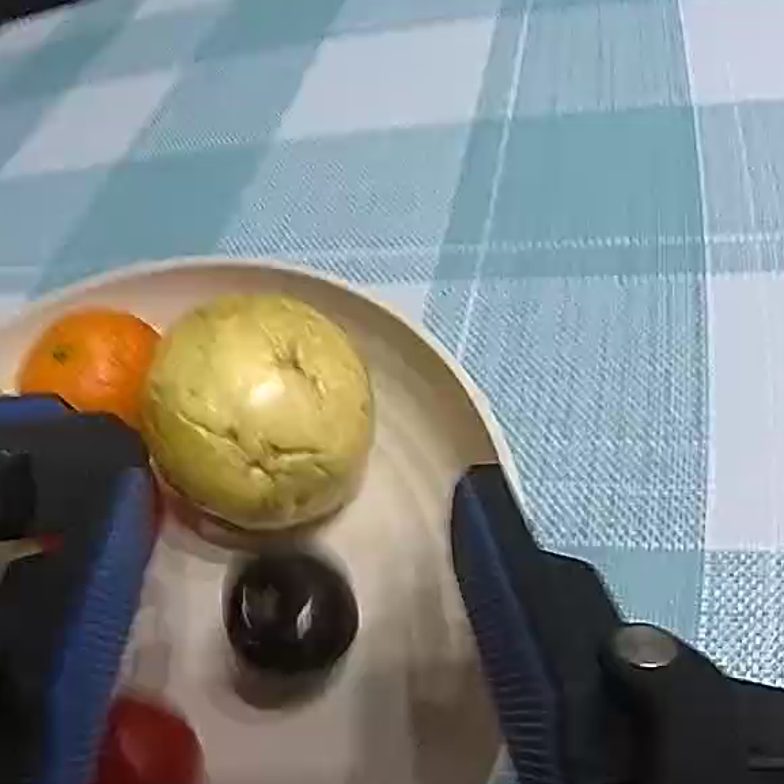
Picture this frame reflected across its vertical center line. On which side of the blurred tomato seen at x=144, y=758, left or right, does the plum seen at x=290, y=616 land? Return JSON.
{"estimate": "left"}
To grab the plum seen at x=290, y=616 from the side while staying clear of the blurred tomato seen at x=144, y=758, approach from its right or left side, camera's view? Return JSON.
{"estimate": "right"}
